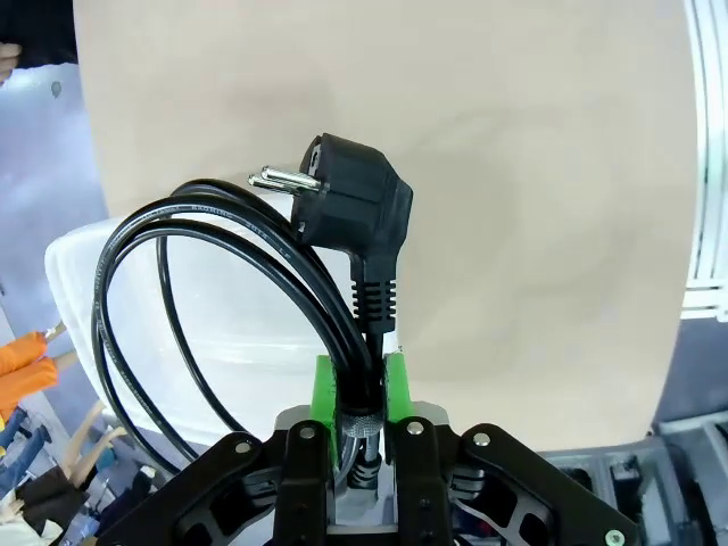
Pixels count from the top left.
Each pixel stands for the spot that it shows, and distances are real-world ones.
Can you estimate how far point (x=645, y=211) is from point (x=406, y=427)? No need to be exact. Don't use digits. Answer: Thirty centimetres
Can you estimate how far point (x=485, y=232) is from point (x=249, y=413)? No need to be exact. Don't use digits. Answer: Thirty-two centimetres
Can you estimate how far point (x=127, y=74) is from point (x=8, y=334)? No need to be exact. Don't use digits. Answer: Three hundred twenty-five centimetres
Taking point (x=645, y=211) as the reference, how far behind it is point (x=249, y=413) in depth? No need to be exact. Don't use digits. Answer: Sixteen centimetres
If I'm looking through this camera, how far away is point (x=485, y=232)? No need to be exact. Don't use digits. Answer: Thirty-three centimetres
